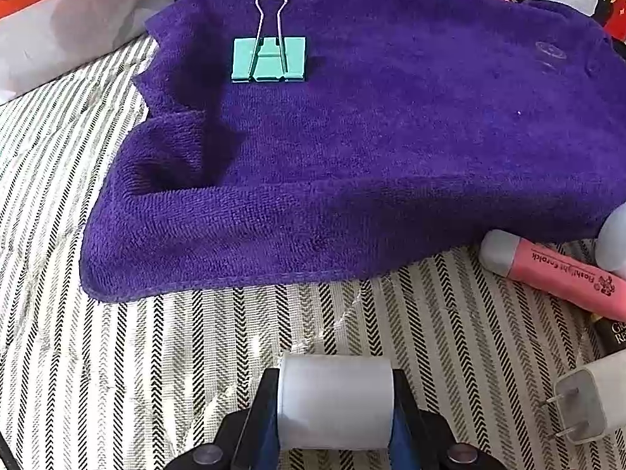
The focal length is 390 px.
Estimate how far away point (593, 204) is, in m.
0.13
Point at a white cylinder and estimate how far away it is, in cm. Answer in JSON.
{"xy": [333, 403], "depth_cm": 9.8}
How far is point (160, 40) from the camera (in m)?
0.20
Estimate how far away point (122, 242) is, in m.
0.12
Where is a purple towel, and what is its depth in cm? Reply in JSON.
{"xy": [442, 117], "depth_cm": 19.0}
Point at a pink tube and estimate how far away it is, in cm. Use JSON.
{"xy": [513, 257], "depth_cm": 13.9}
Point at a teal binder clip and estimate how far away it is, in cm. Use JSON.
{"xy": [263, 57], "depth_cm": 19.1}
